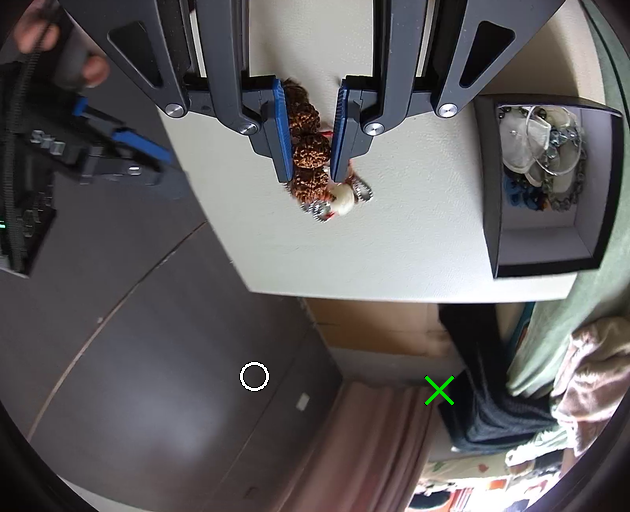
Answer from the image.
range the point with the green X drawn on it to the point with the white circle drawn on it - 109.5 cm
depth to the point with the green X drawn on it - 109.7 cm
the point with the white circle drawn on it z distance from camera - 80.1 cm
